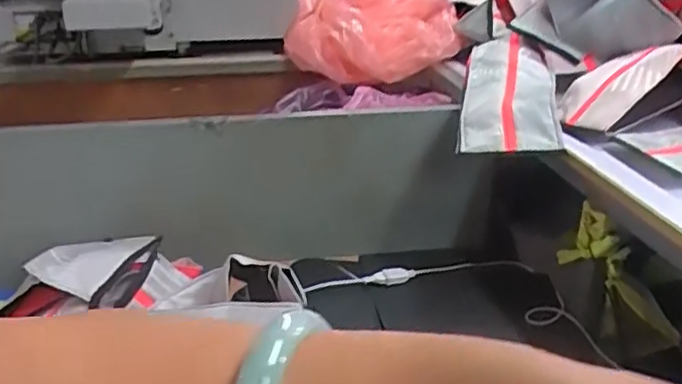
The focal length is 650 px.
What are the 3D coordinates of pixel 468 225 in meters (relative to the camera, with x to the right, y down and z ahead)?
(0.211, 0.056, 1.077)

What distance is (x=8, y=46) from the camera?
1.270 meters

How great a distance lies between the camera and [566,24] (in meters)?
1.123

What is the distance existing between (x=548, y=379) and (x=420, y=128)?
2.770 ft

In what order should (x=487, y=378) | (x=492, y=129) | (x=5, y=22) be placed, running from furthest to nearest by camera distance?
(x=5, y=22), (x=492, y=129), (x=487, y=378)

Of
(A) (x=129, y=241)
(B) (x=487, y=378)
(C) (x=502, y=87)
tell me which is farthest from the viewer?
(C) (x=502, y=87)

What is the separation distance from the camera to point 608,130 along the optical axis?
2.825 feet

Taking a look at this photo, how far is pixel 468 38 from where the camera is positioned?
1.287 metres

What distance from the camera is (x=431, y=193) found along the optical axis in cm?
103.4

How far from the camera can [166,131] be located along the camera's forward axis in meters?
0.922

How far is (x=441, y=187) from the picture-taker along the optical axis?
1.032 m

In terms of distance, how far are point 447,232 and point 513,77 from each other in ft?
0.879

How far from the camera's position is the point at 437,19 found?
139.3cm

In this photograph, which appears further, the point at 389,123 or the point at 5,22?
the point at 5,22

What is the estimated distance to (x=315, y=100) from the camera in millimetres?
1246

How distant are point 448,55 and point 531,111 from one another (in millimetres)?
421

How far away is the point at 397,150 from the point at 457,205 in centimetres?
13.2

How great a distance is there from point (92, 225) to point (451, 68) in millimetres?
734

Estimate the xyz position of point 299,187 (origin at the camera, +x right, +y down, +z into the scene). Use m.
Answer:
(-0.069, -0.008, 1.087)

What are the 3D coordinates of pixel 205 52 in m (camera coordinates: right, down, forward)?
(-0.275, -0.283, 1.317)

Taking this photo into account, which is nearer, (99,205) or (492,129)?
(492,129)

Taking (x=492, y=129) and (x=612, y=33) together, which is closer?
(x=492, y=129)

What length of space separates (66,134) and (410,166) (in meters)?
0.526
